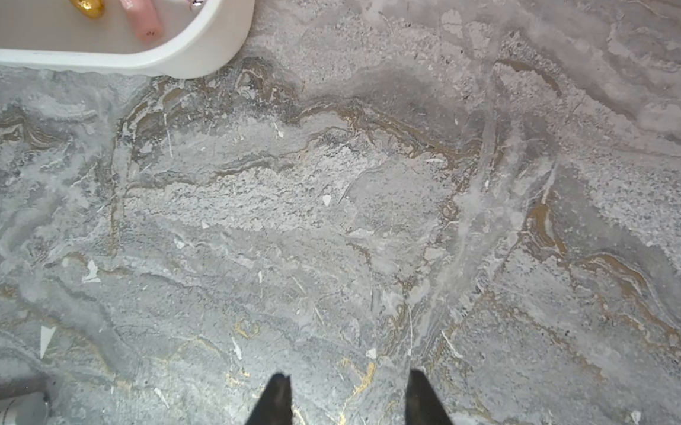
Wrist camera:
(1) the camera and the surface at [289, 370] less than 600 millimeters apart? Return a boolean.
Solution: True
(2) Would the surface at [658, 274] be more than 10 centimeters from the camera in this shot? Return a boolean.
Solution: True
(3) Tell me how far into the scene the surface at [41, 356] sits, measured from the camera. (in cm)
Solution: Approx. 26.9 centimeters
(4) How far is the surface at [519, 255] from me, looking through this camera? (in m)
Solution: Approx. 0.227 meters
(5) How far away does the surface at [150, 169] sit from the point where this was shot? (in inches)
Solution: Approx. 10.0 inches
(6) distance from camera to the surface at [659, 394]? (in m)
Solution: Approx. 0.221 meters
